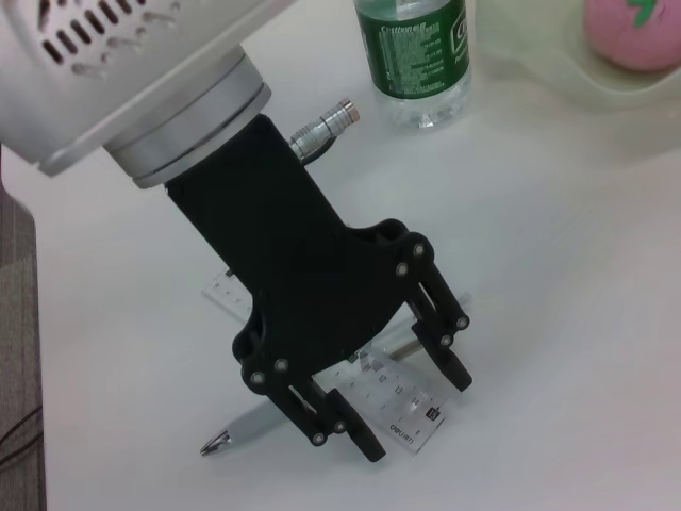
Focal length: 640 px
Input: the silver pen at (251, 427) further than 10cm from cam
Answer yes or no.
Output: Yes.
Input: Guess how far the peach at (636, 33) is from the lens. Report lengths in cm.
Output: From the look of it, the peach at (636, 33) is 35.5cm from the camera.
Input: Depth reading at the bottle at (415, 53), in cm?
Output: The camera is separated from the bottle at (415, 53) by 34.9cm.
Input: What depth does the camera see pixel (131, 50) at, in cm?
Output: The distance from the camera to pixel (131, 50) is 15.9cm.
